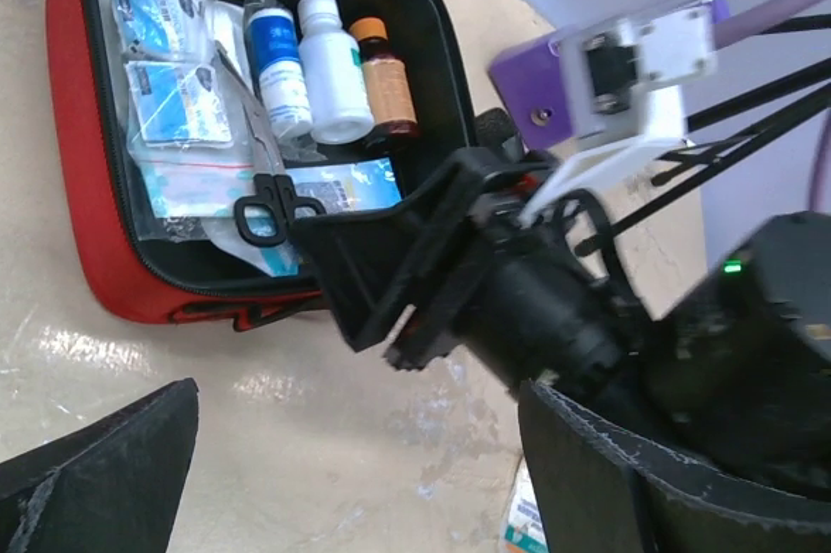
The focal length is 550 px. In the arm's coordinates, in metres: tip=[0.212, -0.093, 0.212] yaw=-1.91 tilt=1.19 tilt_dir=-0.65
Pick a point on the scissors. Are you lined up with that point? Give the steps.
Scissors: at (275, 195)
Spot straight below the gripper: (143, 415)
Gap right in the image ≈ 0.051 m
Gap up in the image ≈ 0.129 m
Image right, in the arm's axes = (cos(yaw), sin(yaw)) = (cos(-1.91), sin(-1.91)) = (-0.333, -0.943)
Image up, in the arm's axes = (-sin(yaw), cos(yaw)) = (0.943, -0.333)
Move = gap right · image right + gap up · image up = 0.051 · (-0.333, -0.943) + 0.129 · (0.943, -0.333) = (0.105, -0.091) m
Target = tip + move = (0.212, -0.093) + (0.105, -0.091) = (0.317, -0.184) m
Length of the move = √(0.105² + (-0.091)²) = 0.139 m
Lined up (within 0.02 m)? 0.139 ≥ 0.02, so no
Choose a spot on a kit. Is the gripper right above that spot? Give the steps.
Kit: at (128, 270)
Spot straight below the gripper: (143, 415)
Gap right in the image ≈ -0.031 m
Gap up in the image ≈ 0.062 m
Image right, in the arm's axes = (cos(yaw), sin(yaw)) = (cos(-1.91), sin(-1.91)) = (-0.333, -0.943)
Image up, in the arm's axes = (-sin(yaw), cos(yaw)) = (0.943, -0.333)
Move = gap right · image right + gap up · image up = -0.031 · (-0.333, -0.943) + 0.062 · (0.943, -0.333) = (0.069, 0.009) m
Target = tip + move = (0.212, -0.093) + (0.069, 0.009) = (0.281, -0.084) m
Length of the move = √(0.069² + 0.009²) = 0.070 m
Lined up (within 0.02 m)? 0.070 ≥ 0.02, so no
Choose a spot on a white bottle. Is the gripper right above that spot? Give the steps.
White bottle: at (329, 51)
Spot straight below the gripper: (143, 415)
Gap right in the image ≈ 0.084 m
Gap up in the image ≈ 0.247 m
Image right, in the arm's axes = (cos(yaw), sin(yaw)) = (cos(-1.91), sin(-1.91)) = (-0.333, -0.943)
Image up, in the arm's axes = (-sin(yaw), cos(yaw)) = (0.943, -0.333)
Move = gap right · image right + gap up · image up = 0.084 · (-0.333, -0.943) + 0.247 · (0.943, -0.333) = (0.205, -0.161) m
Target = tip + move = (0.212, -0.093) + (0.205, -0.161) = (0.417, -0.254) m
Length of the move = √(0.205² + (-0.161)²) = 0.261 m
Lined up (within 0.02 m)? 0.261 ≥ 0.02, so no
